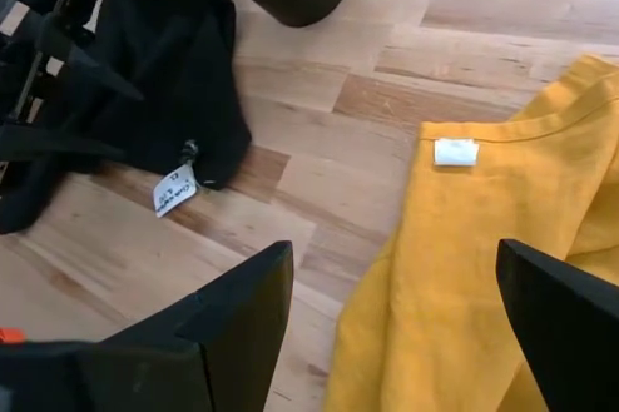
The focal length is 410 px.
Sideways direction for the yellow cloth located at column 610, row 179 to reach alignment with the gripper, in image terms: left.
The translation of the yellow cloth located at column 610, row 179 that puts it where the black cloth located at column 166, row 31 is, in camera coordinates, is 13.2 inches left, 6.1 inches up and 7.7 inches forward.
